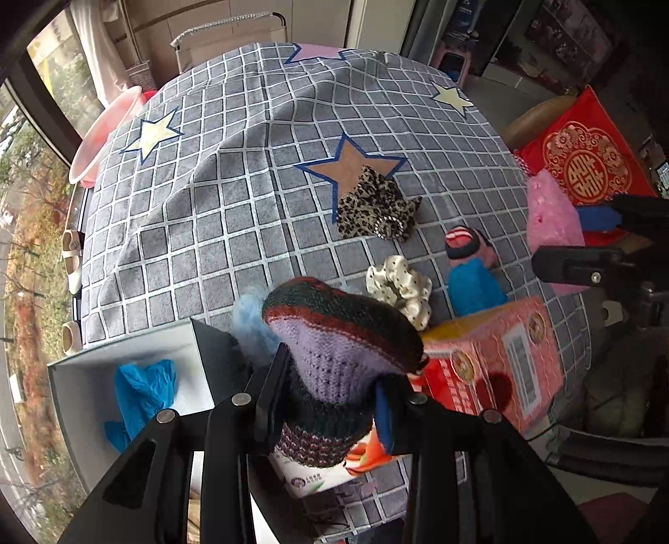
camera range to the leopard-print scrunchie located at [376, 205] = 0.284 metres
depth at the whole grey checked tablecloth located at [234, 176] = 0.301 metres
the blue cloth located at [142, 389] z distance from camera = 0.204 metres
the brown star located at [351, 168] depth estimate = 0.320 metres
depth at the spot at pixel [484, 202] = 0.332 metres
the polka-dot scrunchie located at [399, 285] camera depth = 0.234 metres
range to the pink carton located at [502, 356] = 0.121 metres
